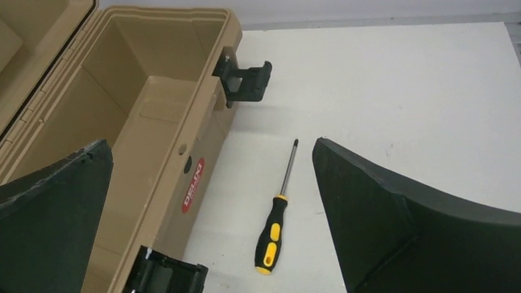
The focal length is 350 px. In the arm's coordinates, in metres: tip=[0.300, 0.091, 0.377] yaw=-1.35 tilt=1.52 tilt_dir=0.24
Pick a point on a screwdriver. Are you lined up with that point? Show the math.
Screwdriver: at (269, 244)
Going straight down, the gripper lands at: (286, 282)
Gap right in the picture ~ -0.015 m
Gap up in the picture ~ 0.040 m
Picture right, in the arm's axes = (cos(yaw), sin(yaw)) = (cos(-1.35), sin(-1.35)) = (0.219, -0.976)
Picture up, in the arm's axes = (-sin(yaw), cos(yaw)) = (0.976, 0.219)
Move = gap right * picture right + gap up * picture up = -0.015 * (0.219, -0.976) + 0.040 * (0.976, 0.219) = (0.036, 0.023) m
Target = tip + move = (0.300, 0.091) + (0.036, 0.023) = (0.336, 0.114) m
Distance to move = sqrt(0.036**2 + 0.023**2) = 0.043 m
Lined up (within 0.02 m)? 0.043 >= 0.02, so no
